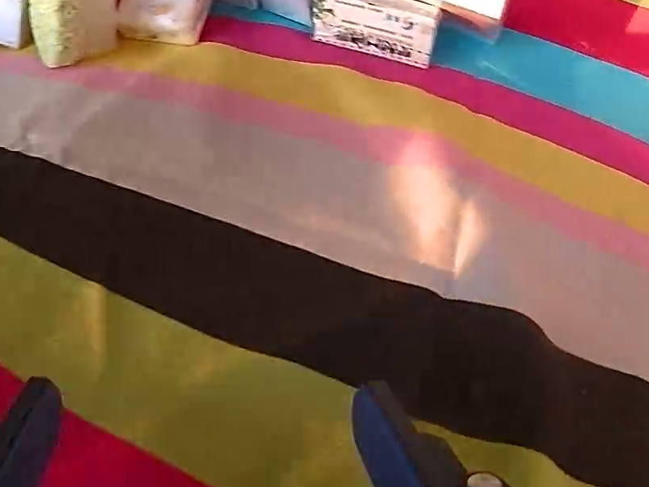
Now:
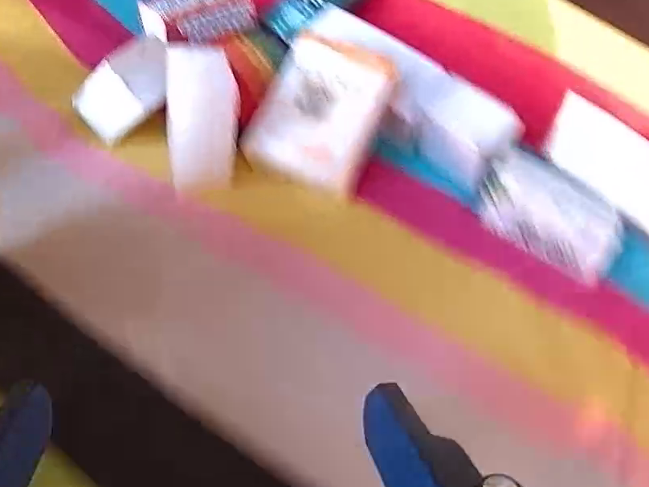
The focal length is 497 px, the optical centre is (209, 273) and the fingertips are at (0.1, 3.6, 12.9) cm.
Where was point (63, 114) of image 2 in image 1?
out of view
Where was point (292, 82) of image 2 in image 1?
out of view
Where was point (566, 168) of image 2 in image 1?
out of view
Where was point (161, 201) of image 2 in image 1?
[52, 71]
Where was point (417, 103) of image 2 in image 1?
out of view
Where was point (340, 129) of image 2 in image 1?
out of view
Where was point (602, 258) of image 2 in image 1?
[427, 41]
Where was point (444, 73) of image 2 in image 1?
out of view
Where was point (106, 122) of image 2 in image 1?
[4, 30]
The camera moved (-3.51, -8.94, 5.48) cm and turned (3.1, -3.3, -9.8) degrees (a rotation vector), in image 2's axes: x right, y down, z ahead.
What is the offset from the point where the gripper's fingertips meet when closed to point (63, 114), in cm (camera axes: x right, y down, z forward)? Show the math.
Same point in image 1: out of view, so can't triangulate
Estimated depth: about 27.7 cm
Right of the camera: about -8.7 cm
Down from the camera: about -9.5 cm
Offset = (right, down, depth) - fingertips = (-8.7, -9.5, 27.7) - (0.1, 3.6, 12.9) = (-8.8, -13.1, 14.8) cm
If I closed now, would that point be between the fingertips? no
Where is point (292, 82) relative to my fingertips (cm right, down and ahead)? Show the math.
Same point in image 1: out of view, so can't triangulate
Estimated depth: about 23.2 cm
Right of the camera: about 4.2 cm
Down from the camera: about -9.5 cm
Offset = (right, down, depth) - fingertips = (4.2, -9.5, 23.2) - (0.1, 3.6, 12.9) = (4.1, -13.1, 10.3) cm
If I closed now, would that point be between the fingertips? no
